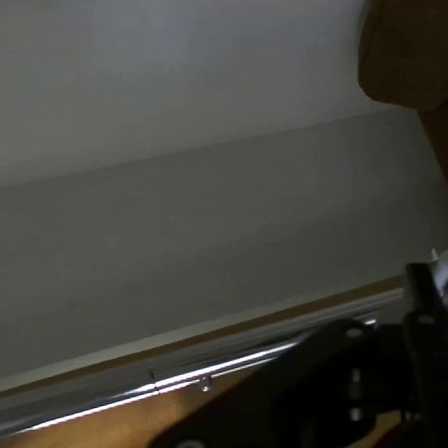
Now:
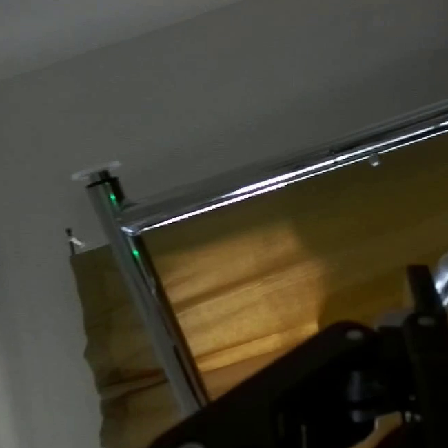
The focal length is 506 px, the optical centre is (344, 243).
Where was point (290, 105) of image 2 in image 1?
[192, 260]
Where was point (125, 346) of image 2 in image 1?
out of view
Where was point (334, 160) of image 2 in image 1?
[154, 384]
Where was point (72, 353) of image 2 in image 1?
out of view
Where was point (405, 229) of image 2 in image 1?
hidden
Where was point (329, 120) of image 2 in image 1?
[231, 278]
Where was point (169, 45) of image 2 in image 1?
[71, 194]
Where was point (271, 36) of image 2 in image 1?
[181, 193]
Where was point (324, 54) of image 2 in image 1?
[232, 214]
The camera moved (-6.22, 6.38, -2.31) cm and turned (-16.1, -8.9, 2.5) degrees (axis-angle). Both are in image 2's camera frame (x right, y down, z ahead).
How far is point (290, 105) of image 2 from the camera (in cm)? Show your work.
Match in image 1: (192, 260)
Lens distortion: small
Without the rotation = (192, 260) rotated by (16.1, 8.9, -2.5) degrees = (270, 122)
Parallax in x = 270 − 290 = -20 px
Pixels from centre = 270 − 344 = -74 px
Depth = (focal length × move right − pixels from centre × move ahead) / parallax = (506 × (-6.22) − (-74) × (-2.31)) / (-20) = (-3147.32 − 170.94) / (-20) = -3318.26 / (-20) = 165.9 cm
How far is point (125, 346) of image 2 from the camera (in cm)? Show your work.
Match in image 1: out of view, so can't triangulate
Depth by eye ≈ 149.5 cm
